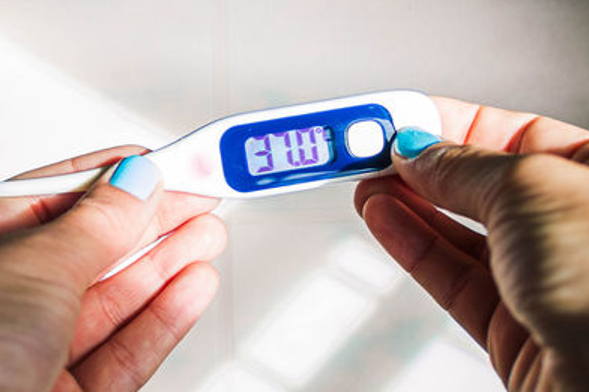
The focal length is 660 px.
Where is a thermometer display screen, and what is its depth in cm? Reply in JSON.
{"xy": [287, 150], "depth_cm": 16.6}
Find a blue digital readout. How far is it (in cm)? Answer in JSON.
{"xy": [299, 149], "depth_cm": 16.6}
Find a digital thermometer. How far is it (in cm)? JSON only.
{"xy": [266, 149], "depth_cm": 16.7}
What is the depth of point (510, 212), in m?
0.125
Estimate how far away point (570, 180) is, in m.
0.124
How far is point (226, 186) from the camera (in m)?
0.170
